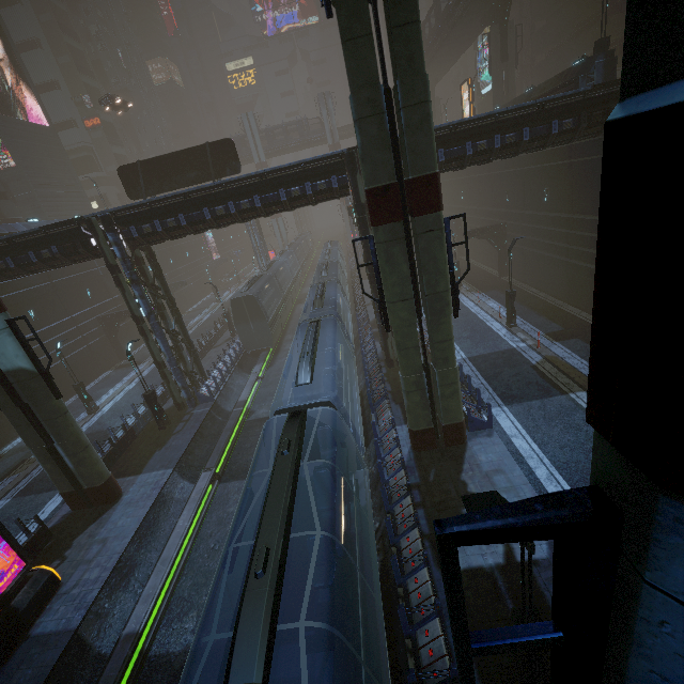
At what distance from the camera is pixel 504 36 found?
3127cm

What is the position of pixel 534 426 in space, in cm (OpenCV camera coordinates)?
(788, 347, 1398)

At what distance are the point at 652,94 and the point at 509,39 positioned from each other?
43904mm

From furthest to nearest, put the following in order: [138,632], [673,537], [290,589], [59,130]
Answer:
[59,130], [138,632], [290,589], [673,537]

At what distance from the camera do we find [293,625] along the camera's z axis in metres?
4.87

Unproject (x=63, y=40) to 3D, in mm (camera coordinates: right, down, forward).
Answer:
(-49429, -53603, 60719)

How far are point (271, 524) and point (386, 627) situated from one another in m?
6.07

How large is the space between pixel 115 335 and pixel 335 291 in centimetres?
2364

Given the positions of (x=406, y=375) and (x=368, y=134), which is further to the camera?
(x=406, y=375)

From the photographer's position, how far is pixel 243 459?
1803cm

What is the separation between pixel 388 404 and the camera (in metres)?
15.7

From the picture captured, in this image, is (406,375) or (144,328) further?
(144,328)

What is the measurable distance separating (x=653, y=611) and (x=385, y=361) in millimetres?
19706

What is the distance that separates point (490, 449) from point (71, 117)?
285 feet

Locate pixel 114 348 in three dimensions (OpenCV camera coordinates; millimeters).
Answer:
(-22786, 697, 34312)

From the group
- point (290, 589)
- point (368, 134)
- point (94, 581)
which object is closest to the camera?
point (290, 589)

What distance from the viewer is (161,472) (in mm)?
16703

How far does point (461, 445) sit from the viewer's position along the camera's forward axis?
1398 centimetres

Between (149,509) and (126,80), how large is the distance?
324ft

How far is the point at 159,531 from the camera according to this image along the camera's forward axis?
14281 millimetres

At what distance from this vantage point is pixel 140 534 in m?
13.8

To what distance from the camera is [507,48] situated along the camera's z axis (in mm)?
31500

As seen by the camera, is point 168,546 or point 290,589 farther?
point 168,546
